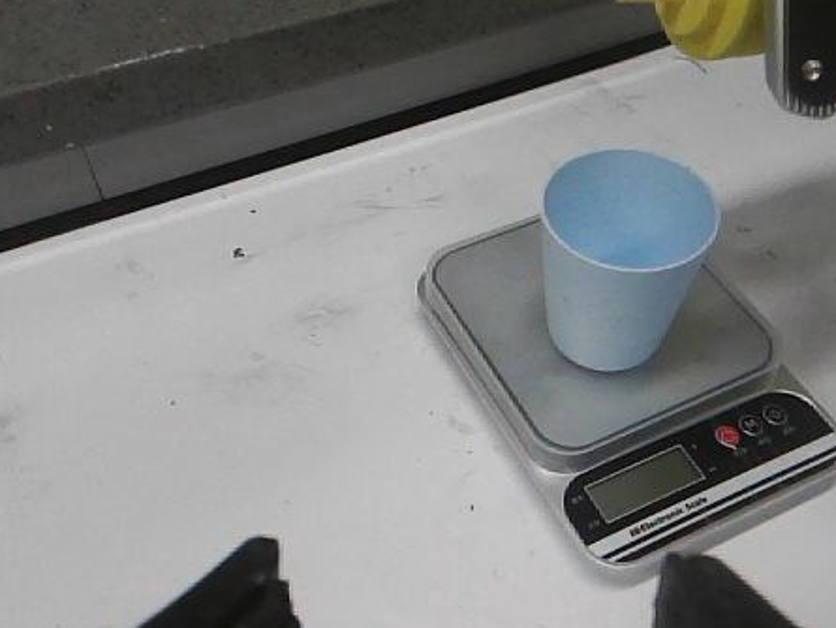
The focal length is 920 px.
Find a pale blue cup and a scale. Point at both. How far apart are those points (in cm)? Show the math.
Pale blue cup: at (628, 215), depth ≈ 43.0 cm
Scale: at (662, 457), depth ≈ 43.2 cm
Offset in the image plane ≈ 11.4 cm
Depth offset = 43.2 - 43.0 = 0.2 cm
Distance = √(offset in the image plane² + depth offset²) = √(11.4² + 0.2²) = 11.4 cm
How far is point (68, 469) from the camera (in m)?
0.445
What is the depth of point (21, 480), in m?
0.441
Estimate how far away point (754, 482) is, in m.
0.428
